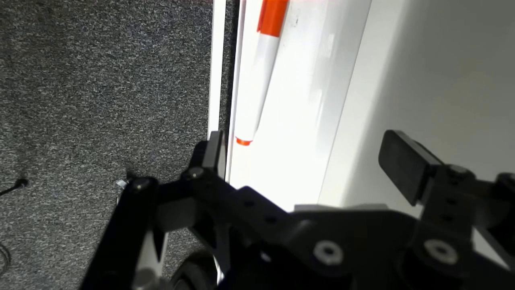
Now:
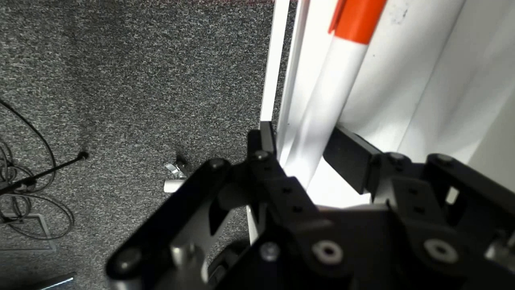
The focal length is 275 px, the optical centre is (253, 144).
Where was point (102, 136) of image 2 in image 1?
[44, 160]
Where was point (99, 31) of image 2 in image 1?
[38, 53]
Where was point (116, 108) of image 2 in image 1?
[59, 130]
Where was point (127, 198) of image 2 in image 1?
[74, 224]
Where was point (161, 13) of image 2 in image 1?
[105, 35]
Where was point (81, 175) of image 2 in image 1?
[18, 204]
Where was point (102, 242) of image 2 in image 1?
[45, 279]
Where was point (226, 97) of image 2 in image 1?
[173, 111]
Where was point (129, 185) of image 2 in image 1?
[76, 209]
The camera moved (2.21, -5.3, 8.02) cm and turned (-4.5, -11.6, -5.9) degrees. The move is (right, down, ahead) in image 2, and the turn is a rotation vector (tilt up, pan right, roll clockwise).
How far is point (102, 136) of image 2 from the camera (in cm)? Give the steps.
Match in image 1: (44, 160)
Lens distortion: small
Without the rotation = (44, 160) rotated by (4.5, 11.6, 5.9) degrees = (121, 121)
Shift in x = 121 - 102 = 19 px
Pixels from centre = 121 - 253 = -132 px
Depth = (focal length · move right - pixels from centre · move ahead) / shift = (275 · 2.21 - (-132) · 8.02) / 19 = (607.75 - (-1058.64)) / 19 = 1666.39 / 19 = 87.7 cm
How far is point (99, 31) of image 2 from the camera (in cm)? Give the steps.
Match in image 1: (38, 53)
Lens distortion: small
Without the rotation = (38, 53) rotated by (4.5, 11.6, 5.9) degrees = (122, 24)
Shift in x = 122 - 99 = 23 px
Pixels from centre = 122 - 253 = -131 px
Depth = (focal length · move right - pixels from centre · move ahead) / shift = (275 · 2.21 - (-131) · 8.02) / 23 = (607.75 - (-1050.62)) / 23 = 1658.37 / 23 = 72.1 cm
